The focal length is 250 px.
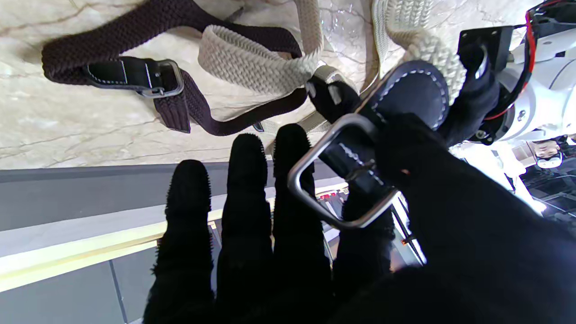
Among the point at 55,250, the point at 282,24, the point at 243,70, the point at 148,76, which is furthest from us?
the point at 55,250

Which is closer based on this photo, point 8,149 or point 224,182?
point 8,149

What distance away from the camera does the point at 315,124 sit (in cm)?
56.4

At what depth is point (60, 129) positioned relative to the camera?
0.286m

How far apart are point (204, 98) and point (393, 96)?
0.291 m

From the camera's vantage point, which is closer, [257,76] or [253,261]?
[253,261]

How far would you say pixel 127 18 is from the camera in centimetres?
19.5

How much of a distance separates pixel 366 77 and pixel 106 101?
422mm

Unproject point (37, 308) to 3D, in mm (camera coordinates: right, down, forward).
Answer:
(-277, 163, 265)

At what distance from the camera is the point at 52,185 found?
1.126 feet

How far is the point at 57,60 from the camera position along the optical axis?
7.35 inches

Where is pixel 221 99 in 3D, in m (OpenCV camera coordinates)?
(-0.096, -0.092, 0.359)

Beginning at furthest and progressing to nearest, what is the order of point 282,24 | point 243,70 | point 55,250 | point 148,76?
1. point 55,250
2. point 282,24
3. point 148,76
4. point 243,70

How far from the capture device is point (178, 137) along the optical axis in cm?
41.0

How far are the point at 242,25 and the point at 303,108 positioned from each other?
0.868 feet

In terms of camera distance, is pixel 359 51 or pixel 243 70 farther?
pixel 359 51

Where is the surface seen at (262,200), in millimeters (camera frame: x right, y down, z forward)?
(-11, 16, 103)

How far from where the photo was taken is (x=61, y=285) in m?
0.289

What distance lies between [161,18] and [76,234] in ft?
1.027

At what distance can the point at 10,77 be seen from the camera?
20.4cm

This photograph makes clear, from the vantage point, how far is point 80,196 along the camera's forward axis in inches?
14.10

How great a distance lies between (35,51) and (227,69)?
0.162 m

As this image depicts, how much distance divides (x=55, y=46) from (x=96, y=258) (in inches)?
10.66
